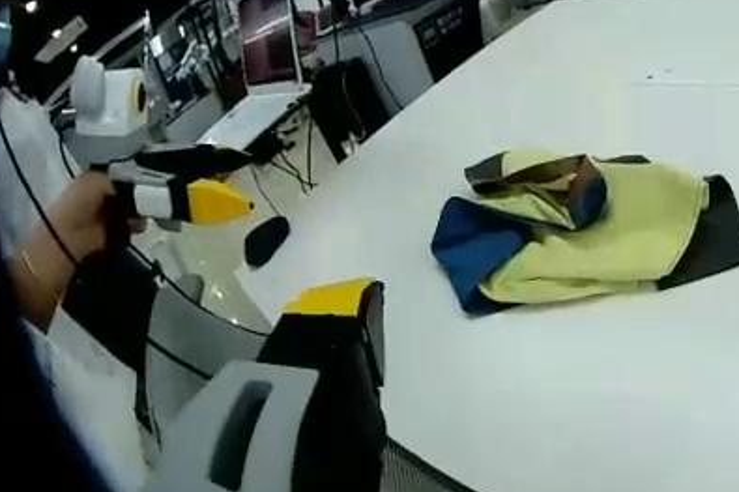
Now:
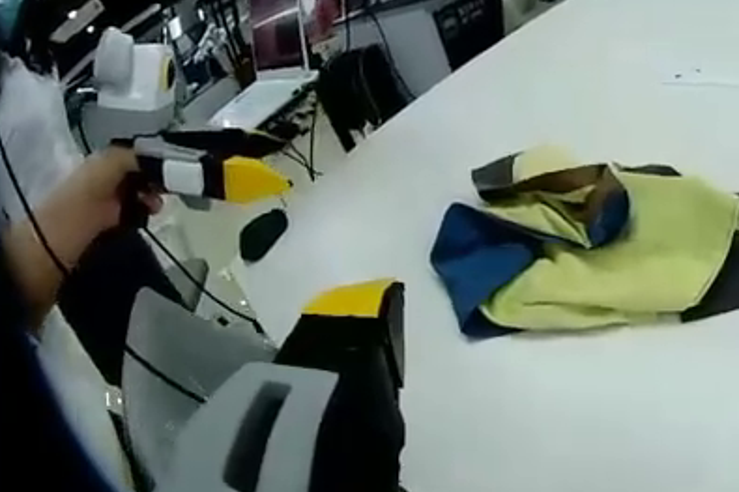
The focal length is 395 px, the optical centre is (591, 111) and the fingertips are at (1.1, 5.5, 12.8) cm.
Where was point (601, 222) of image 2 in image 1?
[583, 205]
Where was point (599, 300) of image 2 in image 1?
[584, 273]
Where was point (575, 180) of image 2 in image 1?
[558, 170]
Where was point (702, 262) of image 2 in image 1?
[673, 237]
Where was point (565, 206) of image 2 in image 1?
[551, 194]
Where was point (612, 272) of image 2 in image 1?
[594, 249]
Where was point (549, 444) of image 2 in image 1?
[546, 403]
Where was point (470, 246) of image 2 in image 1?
[467, 234]
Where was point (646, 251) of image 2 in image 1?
[623, 230]
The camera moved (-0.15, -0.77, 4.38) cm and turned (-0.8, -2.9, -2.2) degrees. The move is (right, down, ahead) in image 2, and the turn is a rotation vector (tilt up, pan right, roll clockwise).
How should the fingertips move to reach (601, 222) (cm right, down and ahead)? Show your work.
Same point in image 1: (583, 205)
Lens distortion: small
Corrected for the turn = (583, 205) rotated by (0.8, 2.9, 2.2) degrees = (599, 199)
Disparity in y = 199 − 222 = -23 px
Pixels from centre = 199 − 111 = 88 px
Depth = (focal length × move down − pixels from centre × move ahead) / disparity = (395 × (-0.77) − 88 × 4.38) / (-23) = (-304.15 − 385.44) / (-23) = -689.59 / (-23) = 30.0 cm
Right of the camera ≈ 0.8 cm
Down from the camera ≈ 8.6 cm
Offset = (right, down, depth) − fingertips = (0.8, 8.6, 30.0) − (1.1, 5.5, 12.8) = (-0.3, 3.1, 17.2) cm
If I closed now, would that point be between the fingertips? no
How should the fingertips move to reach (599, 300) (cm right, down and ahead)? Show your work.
Same point in image 1: (584, 273)
Lens distortion: too large to triangulate
Depth ≈ 26.2 cm
Right of the camera ≈ 0.6 cm
Down from the camera ≈ 13.6 cm
Offset = (right, down, depth) − fingertips = (0.6, 13.6, 26.2) − (1.1, 5.5, 12.8) = (-0.5, 8.1, 13.4) cm
If I closed now, would that point be between the fingertips? no
